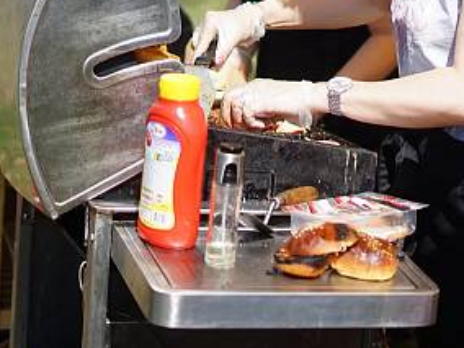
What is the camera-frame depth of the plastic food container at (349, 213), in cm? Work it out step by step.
Opposite edges: (284, 208), (417, 220)
Physical span across the view ≈ 22.2 cm
Span in the image = √((417 - 284)² + (220 - 208)²) = 134 px
Focal length ≈ 1360 px
Depth = focal length · physical span / span in the image = 1360 · 22.2 / 134 = 225.3 cm
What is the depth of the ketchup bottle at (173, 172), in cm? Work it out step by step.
Opposite edges: (182, 72), (165, 249)
Physical span across the view ≈ 28.3 cm
Span in the image = √((182 - 165)² + (249 - 72)²) = 178 px
Depth = focal length · physical span / span in the image = 1360 · 28.3 / 178 = 216.2 cm
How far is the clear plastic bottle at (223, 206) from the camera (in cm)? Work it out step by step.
Opposite edges: (231, 144), (217, 269)
Physical span across the view ≈ 20.0 cm
Span in the image = √((231 - 217)² + (269 - 144)²) = 126 px
Depth = focal length · physical span / span in the image = 1360 · 20.0 / 126 = 215.9 cm
